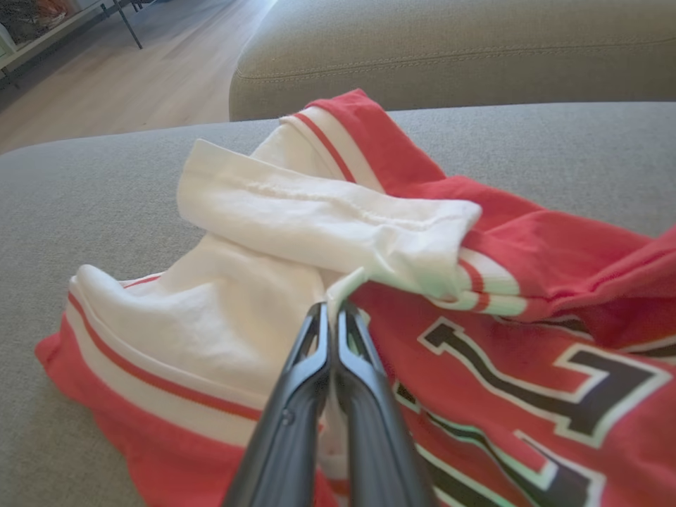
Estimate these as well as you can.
**Question:** In the actual world, the point at (282, 239) is how far from the point at (151, 68)?
A) 391.6 cm
B) 194.3 cm
**Answer:** B

**Question:** Find the distance between the point at (282, 239) and the camera.
A) 33.2 cm
B) 8.6 cm
C) 21.2 cm
D) 13.5 cm
**Answer:** D

**Question:** What is the Euclidean distance between the point at (199, 205) and the point at (114, 212)?
A) 21.6 cm
B) 37.8 cm
C) 66.1 cm
D) 12.3 cm
**Answer:** D

**Question:** Depth of the point at (412, 210) from the viewer?
A) 4.1 cm
B) 7.6 cm
C) 2.2 cm
D) 14.0 cm
**Answer:** D

**Question:** depth check: the point at (151, 68) beyond the point at (51, 253)?
A) Yes
B) No
**Answer:** A

**Question:** Tell me the distance from the viewpoint to the point at (114, 212).
A) 23.3 cm
B) 45.3 cm
C) 6.2 cm
D) 12.0 cm
**Answer:** A

**Question:** Work out how far the point at (199, 205) is from the camera's viewpoint.
A) 83.7 cm
B) 26.8 cm
C) 47.4 cm
D) 15.2 cm
**Answer:** D

**Question:** does the point at (239, 262) exceed 22 cm in distance from the camera
A) No
B) Yes
**Answer:** A

